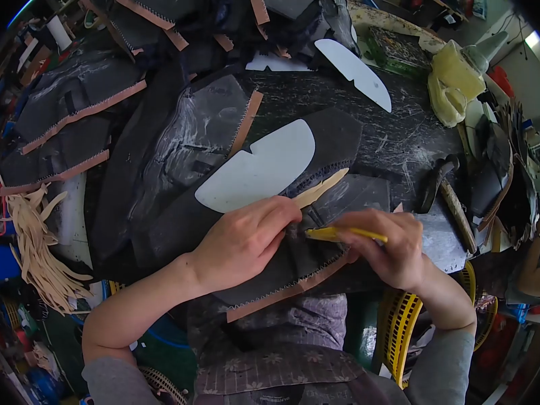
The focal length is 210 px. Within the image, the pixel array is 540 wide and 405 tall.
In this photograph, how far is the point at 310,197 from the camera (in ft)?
0.857

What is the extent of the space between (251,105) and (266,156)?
0.288 ft

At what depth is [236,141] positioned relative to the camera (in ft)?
0.889

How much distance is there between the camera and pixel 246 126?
0.899 ft

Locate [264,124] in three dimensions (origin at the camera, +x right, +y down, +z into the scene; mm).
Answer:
(-7, -109, 277)

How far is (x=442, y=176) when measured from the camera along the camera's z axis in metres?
0.262

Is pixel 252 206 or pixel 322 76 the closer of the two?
pixel 252 206

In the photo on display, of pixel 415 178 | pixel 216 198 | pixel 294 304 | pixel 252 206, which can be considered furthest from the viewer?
pixel 294 304

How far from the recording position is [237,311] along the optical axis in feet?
0.780

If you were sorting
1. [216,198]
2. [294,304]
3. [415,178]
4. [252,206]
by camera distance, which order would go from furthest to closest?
[294,304] > [415,178] > [216,198] > [252,206]

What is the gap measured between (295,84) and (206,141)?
164mm

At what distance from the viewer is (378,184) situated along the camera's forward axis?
0.865ft

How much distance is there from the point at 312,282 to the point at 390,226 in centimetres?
13.3

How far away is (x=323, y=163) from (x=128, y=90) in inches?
13.39

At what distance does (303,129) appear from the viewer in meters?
0.264

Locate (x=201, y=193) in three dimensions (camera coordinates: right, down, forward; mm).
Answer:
(-81, -11, 237)

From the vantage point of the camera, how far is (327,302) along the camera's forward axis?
0.381m

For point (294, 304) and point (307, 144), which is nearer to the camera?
point (307, 144)

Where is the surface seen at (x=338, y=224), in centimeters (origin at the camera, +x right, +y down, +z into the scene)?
(6.1, 1.9, 17.7)

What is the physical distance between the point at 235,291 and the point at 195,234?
8.9 cm

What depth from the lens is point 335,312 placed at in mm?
394

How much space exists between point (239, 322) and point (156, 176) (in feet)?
0.976

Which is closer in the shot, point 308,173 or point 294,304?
point 308,173
